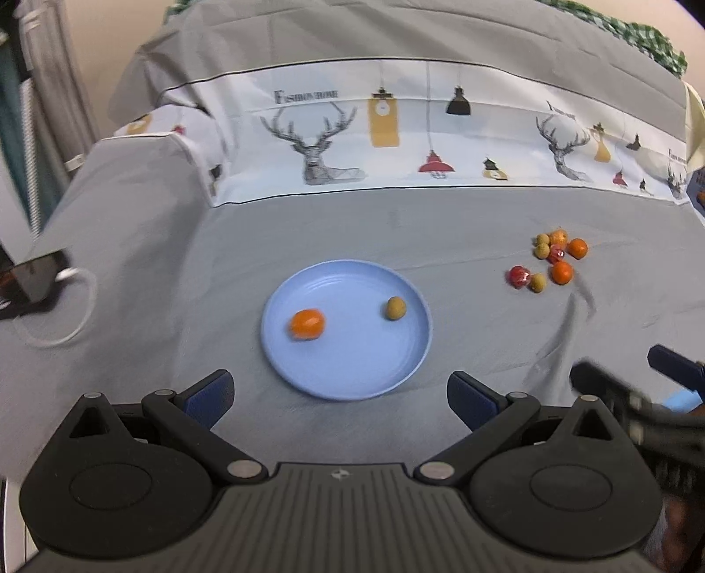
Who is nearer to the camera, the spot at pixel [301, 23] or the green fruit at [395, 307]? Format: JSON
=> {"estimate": "green fruit at [395, 307]"}
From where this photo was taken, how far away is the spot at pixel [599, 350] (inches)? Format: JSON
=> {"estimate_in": 14.0}
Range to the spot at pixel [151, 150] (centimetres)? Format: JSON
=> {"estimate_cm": 41.1}
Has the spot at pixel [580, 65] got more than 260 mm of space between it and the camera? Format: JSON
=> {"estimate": true}
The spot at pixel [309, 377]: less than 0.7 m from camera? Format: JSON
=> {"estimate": true}
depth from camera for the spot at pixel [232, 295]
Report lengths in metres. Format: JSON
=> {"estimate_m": 0.439}
